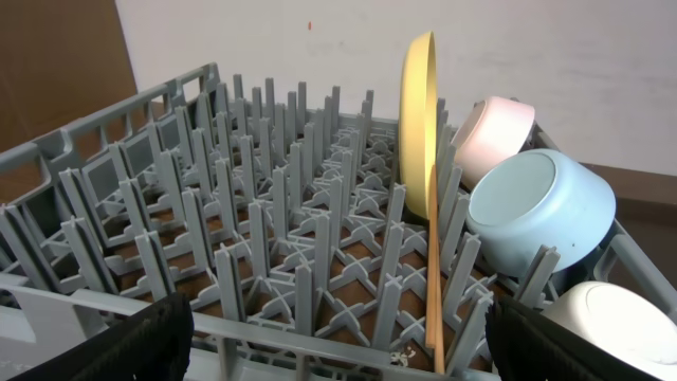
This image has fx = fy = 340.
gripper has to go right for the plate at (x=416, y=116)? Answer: Yes
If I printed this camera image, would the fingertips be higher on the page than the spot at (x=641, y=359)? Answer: Yes.
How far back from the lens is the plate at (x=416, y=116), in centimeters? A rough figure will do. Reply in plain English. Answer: Approximately 28 centimetres.
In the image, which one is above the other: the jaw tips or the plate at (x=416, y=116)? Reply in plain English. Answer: In the image, the plate at (x=416, y=116) is above the jaw tips.
